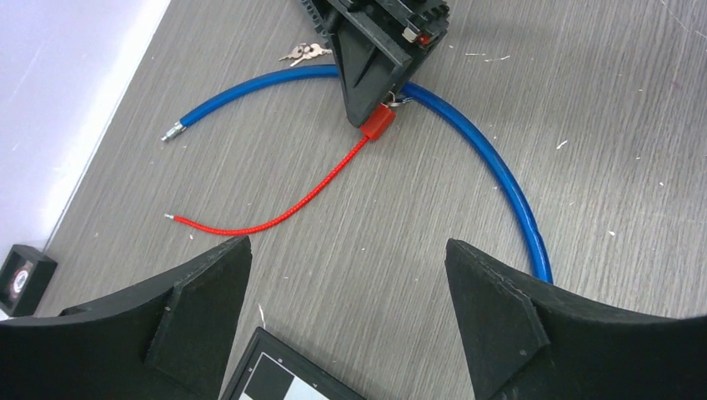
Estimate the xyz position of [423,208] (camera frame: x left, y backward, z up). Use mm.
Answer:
(-60, -309, -7)

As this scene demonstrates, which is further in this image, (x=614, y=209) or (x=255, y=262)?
(x=255, y=262)

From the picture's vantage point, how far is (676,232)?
24.7 cm

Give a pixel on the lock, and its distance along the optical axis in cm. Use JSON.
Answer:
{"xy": [377, 124], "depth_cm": 32.6}

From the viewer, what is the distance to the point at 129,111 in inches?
18.59

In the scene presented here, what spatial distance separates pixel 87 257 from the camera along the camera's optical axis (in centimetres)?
42.7

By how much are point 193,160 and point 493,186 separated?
1.059ft

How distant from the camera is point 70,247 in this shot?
0.441 meters

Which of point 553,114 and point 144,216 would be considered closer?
point 553,114

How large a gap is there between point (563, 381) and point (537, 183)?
0.246m

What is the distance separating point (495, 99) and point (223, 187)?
0.930 feet

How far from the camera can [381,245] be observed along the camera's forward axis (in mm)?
314

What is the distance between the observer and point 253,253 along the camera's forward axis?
0.353 metres

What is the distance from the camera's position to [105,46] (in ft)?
1.562

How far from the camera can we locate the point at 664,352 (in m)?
0.049

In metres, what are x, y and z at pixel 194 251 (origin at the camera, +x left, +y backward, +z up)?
(0.167, -0.378, -0.053)

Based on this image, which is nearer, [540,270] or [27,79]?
[540,270]

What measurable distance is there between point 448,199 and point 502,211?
0.143 ft
